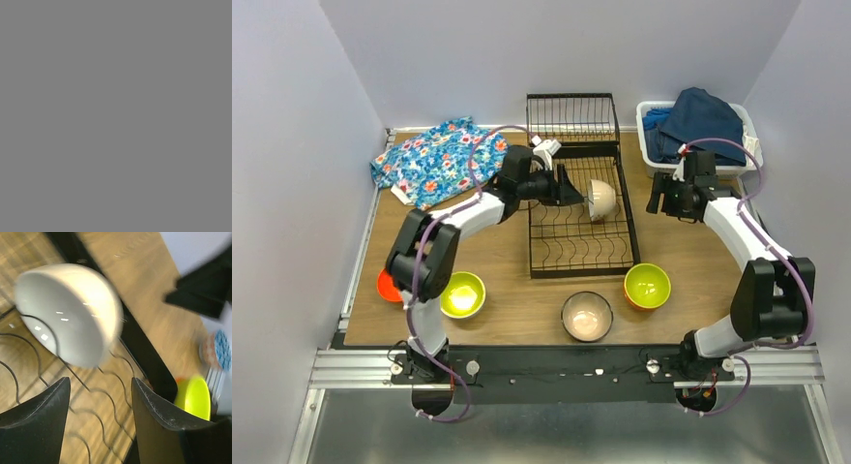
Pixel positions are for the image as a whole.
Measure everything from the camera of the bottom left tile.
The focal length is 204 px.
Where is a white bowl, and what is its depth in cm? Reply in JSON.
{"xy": [68, 312], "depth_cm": 19.0}
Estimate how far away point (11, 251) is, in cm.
25.6
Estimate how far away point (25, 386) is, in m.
0.242
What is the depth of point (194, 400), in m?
0.373
